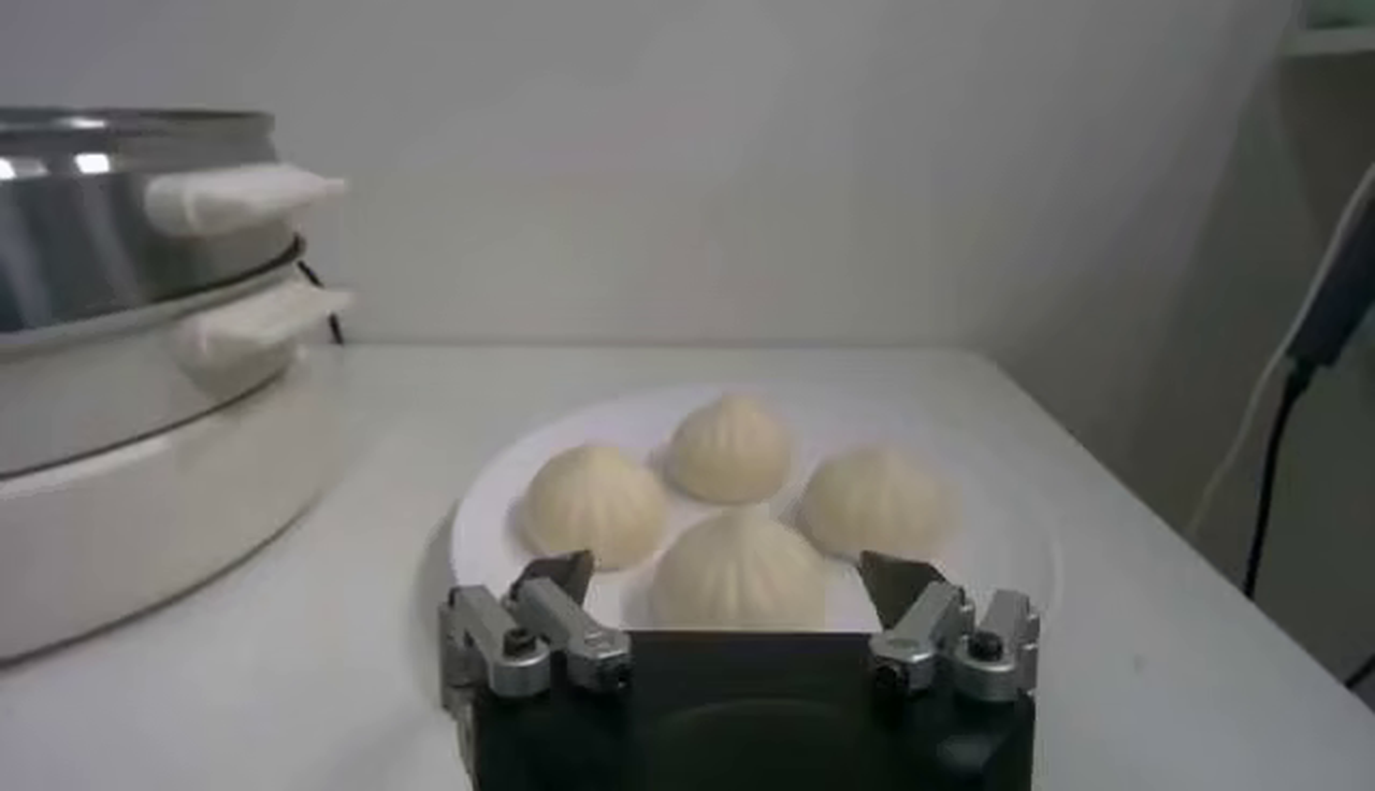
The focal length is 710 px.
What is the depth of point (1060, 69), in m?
0.60
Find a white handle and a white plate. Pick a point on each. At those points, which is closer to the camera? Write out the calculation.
White handle: pixel (230, 198), depth ≈ 29.7 cm
White plate: pixel (1000, 553), depth ≈ 37.0 cm
Depths: 29.7 < 37.0
Closer: white handle
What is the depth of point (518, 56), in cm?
59.0
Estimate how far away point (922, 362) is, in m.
0.67
